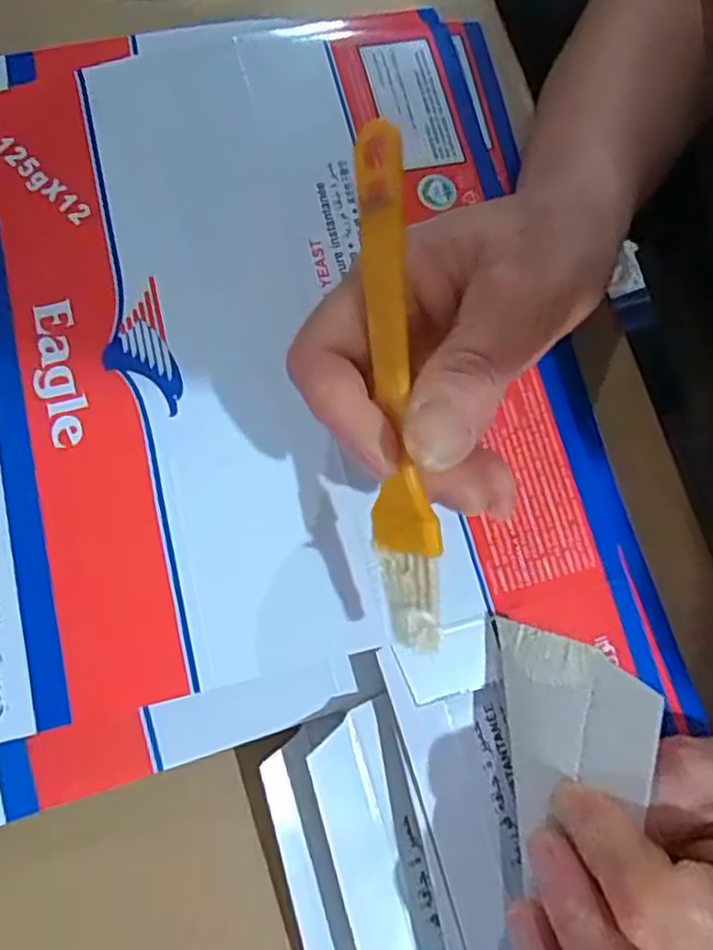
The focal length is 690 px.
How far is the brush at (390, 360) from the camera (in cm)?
18.3
